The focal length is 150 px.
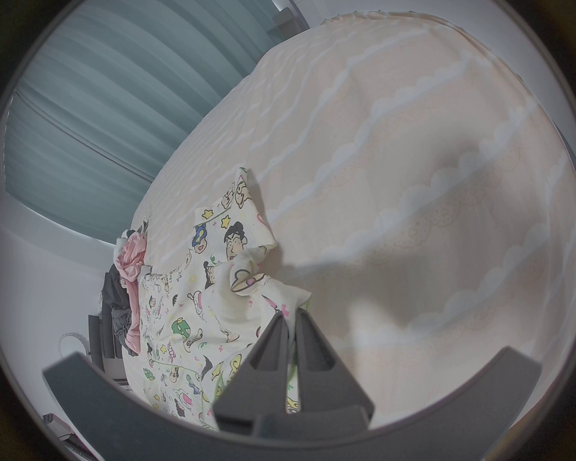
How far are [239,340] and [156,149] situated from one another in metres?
1.590

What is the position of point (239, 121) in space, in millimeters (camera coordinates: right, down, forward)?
(-130, -296, 356)

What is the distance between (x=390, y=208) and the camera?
100 mm

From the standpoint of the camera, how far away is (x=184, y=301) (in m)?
0.233

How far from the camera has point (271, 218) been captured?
193 mm

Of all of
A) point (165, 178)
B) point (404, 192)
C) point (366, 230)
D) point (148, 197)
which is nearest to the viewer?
point (404, 192)

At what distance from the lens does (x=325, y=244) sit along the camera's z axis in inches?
5.63

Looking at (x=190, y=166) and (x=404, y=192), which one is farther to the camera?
(x=190, y=166)

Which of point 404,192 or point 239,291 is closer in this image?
point 404,192

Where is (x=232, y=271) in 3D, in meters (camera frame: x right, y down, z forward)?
(-0.056, 0.041, 0.152)

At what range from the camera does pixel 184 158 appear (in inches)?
23.40

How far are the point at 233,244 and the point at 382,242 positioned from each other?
17.8 centimetres

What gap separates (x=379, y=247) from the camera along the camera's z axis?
106 mm

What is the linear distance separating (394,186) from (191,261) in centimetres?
29.3

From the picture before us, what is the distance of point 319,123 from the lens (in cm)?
15.6

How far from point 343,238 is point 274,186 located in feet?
0.382

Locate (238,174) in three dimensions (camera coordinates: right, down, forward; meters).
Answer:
(-0.077, -0.088, 0.228)

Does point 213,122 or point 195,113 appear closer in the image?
point 213,122

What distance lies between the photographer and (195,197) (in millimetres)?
356

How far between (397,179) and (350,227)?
0.177 feet

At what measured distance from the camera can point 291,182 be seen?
0.606 ft

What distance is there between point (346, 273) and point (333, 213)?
2.19 inches

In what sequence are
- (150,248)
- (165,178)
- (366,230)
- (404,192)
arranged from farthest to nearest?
(165,178), (150,248), (366,230), (404,192)
